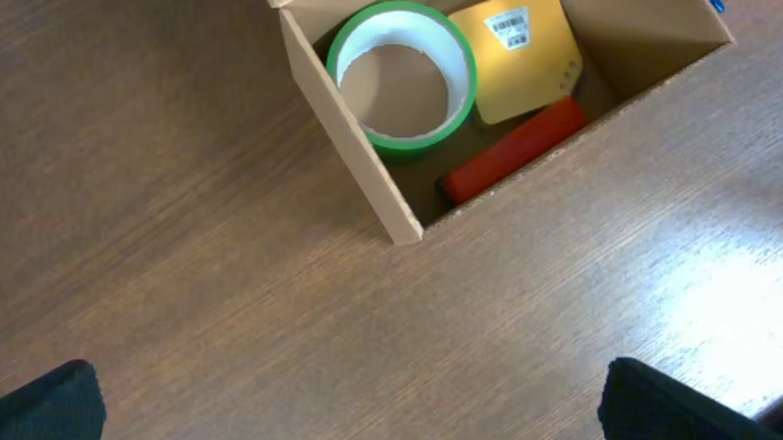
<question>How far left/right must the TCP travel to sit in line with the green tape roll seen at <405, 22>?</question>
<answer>Maybe 3.0 cm right.</answer>
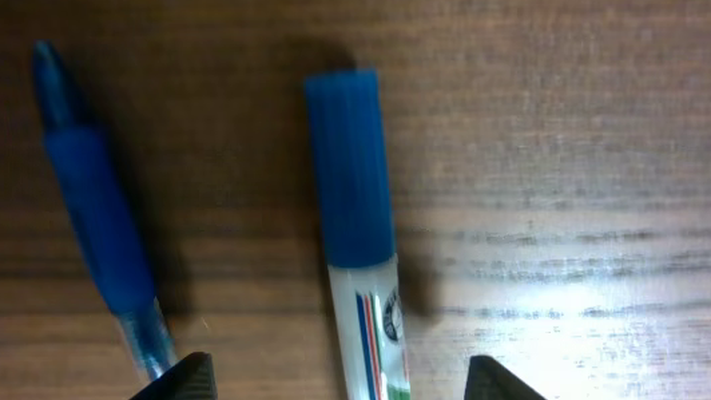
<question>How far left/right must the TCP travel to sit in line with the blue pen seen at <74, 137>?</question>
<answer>Maybe 5.4 cm left.</answer>
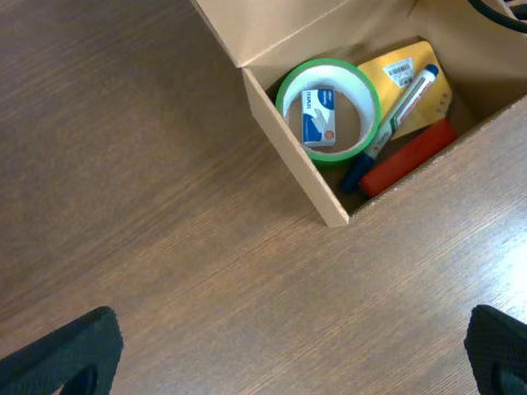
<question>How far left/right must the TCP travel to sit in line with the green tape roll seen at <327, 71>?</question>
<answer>Maybe 2.6 cm right.</answer>
